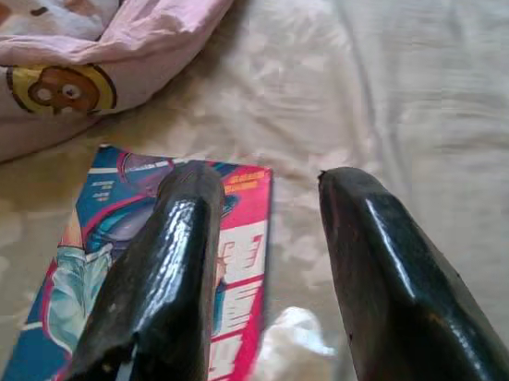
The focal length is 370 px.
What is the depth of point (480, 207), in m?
0.312
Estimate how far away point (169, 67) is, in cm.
35.4
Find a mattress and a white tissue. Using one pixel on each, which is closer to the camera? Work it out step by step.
Mattress: pixel (403, 64), depth ~ 41.4 cm
White tissue: pixel (294, 361), depth ~ 22.4 cm
Compare the depths: 22.4 < 41.4
Closer: white tissue
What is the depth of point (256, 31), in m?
0.439
